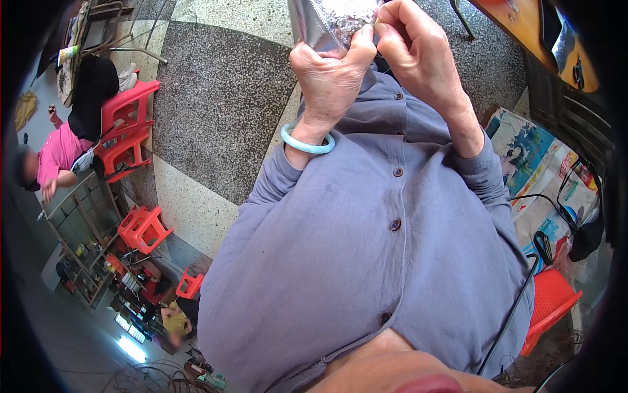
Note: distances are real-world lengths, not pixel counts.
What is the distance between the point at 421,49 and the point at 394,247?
16.6 cm

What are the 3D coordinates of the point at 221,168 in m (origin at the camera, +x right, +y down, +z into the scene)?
(-0.597, -0.186, 1.242)

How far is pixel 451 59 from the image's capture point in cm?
10.9

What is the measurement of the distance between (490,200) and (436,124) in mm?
139

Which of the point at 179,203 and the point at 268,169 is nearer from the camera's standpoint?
the point at 268,169

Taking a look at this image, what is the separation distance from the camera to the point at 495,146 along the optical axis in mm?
555

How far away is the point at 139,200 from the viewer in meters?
1.851

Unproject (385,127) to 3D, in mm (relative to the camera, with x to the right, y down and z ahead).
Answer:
(101, -94, 250)

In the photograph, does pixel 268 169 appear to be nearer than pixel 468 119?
No

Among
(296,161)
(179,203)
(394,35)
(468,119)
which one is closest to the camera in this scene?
(394,35)

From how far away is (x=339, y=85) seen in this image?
0.156 meters

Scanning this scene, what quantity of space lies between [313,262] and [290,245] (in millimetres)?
26

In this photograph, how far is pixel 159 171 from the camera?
1430 millimetres

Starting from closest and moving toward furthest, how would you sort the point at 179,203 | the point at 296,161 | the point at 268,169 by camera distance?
the point at 296,161 → the point at 268,169 → the point at 179,203

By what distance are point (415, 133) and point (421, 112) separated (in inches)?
1.72

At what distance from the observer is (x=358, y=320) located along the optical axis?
12.3cm

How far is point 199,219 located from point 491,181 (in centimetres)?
195.1

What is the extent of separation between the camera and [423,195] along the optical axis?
6.73 inches

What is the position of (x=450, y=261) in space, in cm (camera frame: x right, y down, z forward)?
(12.0, 5.6, 13.7)

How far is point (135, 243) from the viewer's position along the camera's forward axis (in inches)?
59.17

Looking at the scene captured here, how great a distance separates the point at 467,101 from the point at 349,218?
179mm

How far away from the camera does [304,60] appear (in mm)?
140

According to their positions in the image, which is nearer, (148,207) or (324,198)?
(324,198)
